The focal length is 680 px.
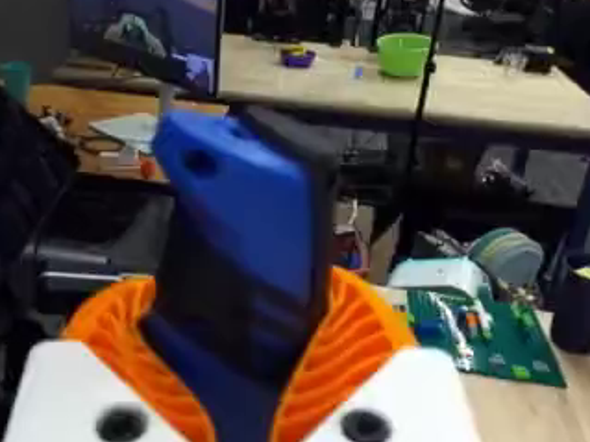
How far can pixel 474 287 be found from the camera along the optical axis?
88.9 centimetres

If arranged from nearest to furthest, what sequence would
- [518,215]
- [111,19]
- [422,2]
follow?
[111,19] → [518,215] → [422,2]

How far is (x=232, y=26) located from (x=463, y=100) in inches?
45.86

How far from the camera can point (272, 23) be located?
9.531 ft

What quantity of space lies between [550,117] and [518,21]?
9.495ft

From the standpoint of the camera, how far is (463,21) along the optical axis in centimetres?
476.3

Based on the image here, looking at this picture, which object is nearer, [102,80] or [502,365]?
[502,365]

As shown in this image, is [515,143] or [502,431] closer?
[502,431]

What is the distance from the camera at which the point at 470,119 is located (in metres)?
2.087

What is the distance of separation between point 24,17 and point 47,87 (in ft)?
4.376

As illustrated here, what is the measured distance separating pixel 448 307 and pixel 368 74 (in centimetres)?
176.9

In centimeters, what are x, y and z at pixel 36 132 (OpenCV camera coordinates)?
(-31.6, -10.9, 80.1)

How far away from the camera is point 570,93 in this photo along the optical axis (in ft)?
7.979

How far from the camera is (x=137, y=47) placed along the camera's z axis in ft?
5.203

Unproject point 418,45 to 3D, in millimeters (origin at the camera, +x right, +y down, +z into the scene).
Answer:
(434, -627, 2491)

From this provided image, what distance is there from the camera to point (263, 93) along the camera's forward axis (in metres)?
2.145

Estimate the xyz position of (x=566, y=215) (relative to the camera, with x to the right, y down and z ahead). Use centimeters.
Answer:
(73.6, -1.4, 194.2)

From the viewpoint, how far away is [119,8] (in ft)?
5.195

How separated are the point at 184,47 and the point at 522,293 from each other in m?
0.882

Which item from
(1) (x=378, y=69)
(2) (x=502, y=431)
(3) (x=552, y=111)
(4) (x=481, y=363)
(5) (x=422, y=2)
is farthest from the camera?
(5) (x=422, y=2)

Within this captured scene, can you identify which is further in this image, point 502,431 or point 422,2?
point 422,2

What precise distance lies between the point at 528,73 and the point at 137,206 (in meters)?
1.757

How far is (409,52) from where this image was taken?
7.975 feet
